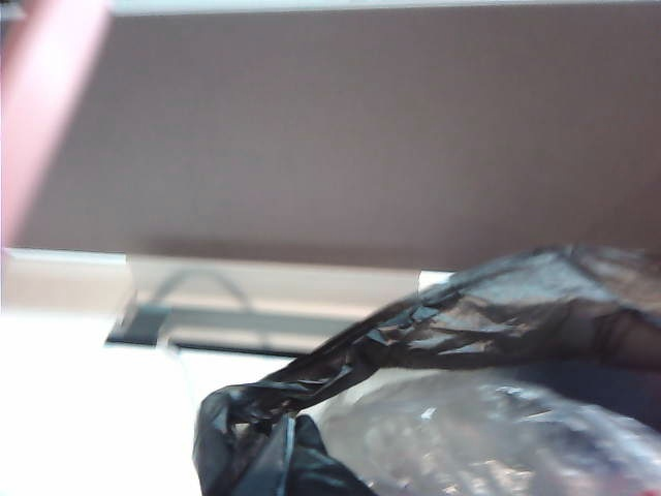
measured depth of the grey-brown partition at (362, 133) - 46.5 centimetres
the point at (401, 54) depth - 40.7 centimetres
depth diff the point at (230, 319) - the point at (107, 422) - 9.6 centimetres
camera-to-point at (154, 319) distance - 59.5 centimetres
camera-nearest of the point at (419, 247) and the point at (178, 104) - The point at (178, 104)
